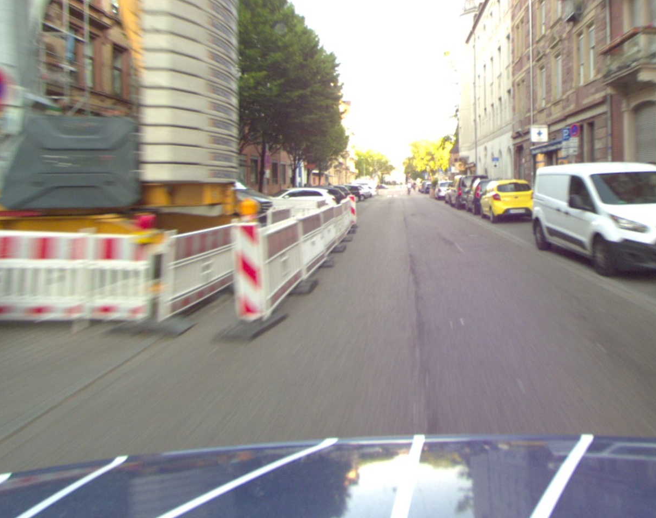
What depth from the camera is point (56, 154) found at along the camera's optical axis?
8076 millimetres

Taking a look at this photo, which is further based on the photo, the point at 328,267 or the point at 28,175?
the point at 328,267

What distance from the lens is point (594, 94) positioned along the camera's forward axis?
15.7 m

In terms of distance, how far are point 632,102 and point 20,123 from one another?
48.6 ft

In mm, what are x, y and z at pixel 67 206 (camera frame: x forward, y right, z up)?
(8226, -3743, 843)

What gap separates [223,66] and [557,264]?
22.9 feet

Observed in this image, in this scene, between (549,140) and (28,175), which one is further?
(549,140)

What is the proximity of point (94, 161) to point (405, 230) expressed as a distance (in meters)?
10.8

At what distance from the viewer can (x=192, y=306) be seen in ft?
22.1

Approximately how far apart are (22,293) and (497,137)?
3182 centimetres

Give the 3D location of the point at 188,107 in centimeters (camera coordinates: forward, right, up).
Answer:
(776, -201, 230)

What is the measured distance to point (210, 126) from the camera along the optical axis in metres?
8.19

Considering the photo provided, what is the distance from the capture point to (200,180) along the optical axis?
8.13 meters

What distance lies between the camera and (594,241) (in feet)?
22.9

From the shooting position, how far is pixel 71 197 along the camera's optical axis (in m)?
8.16

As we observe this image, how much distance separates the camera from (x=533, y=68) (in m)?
23.8

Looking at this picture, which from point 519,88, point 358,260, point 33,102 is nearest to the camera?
point 33,102

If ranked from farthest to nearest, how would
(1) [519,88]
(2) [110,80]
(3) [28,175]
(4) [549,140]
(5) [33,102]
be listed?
(1) [519,88] → (2) [110,80] → (4) [549,140] → (5) [33,102] → (3) [28,175]

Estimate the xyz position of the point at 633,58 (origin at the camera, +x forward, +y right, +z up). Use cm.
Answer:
(1155, 824, 533)

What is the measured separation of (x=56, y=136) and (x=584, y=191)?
8.20m

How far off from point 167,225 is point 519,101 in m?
23.7

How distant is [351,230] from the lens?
1674 centimetres
